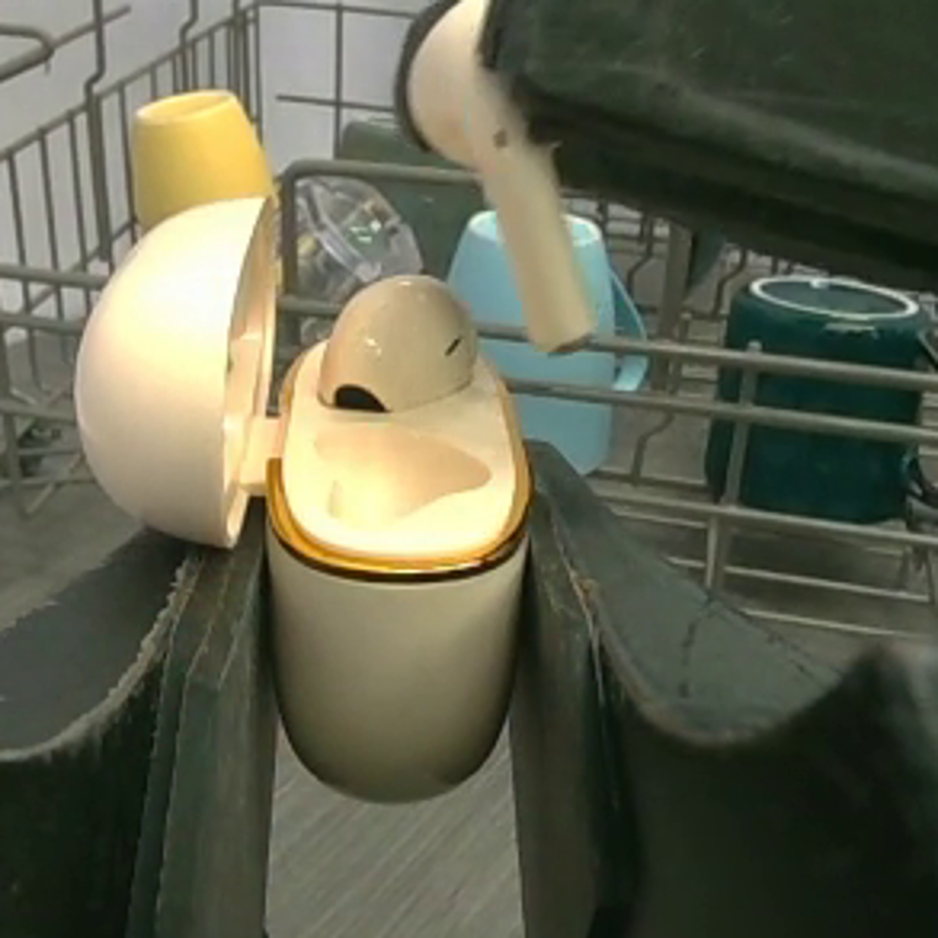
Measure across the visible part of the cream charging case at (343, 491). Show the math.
Real size: about 5.2 cm
Edges: (153, 232), (504, 709)
Apparent size = sqrt((504 - 153)^2 + (709 - 232)^2) = 592 px
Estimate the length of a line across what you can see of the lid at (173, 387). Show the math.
Real size: about 2.8 cm
Edges: (167, 533), (181, 214)
Apparent size = sqrt((181 - 167)^2 + (533 - 214)^2) = 319 px
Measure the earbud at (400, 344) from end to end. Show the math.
Real size: about 1.5 cm
Edges: (328, 344), (475, 344)
Apparent size = 475 - 328 = 147 px
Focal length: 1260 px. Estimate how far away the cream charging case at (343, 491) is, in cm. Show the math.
Distance from the camera = focal length * real size / apparent size = 1260 * 5.2 / 592 = 11.1 cm
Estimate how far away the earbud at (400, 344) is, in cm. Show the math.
Distance from the camera = focal length * real size / apparent size = 1260 * 1.5 / 147 = 12.9 cm
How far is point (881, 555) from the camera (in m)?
0.557
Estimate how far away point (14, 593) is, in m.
0.530
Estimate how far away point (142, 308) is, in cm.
10.0
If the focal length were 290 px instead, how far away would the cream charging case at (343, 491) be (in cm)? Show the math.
Distance from the camera = focal length * real size / apparent size = 290 * 5.2 / 592 = 2.5 cm
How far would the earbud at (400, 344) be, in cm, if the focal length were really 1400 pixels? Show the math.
Distance from the camera = focal length * real size / apparent size = 1400 * 1.5 / 147 = 14.3 cm
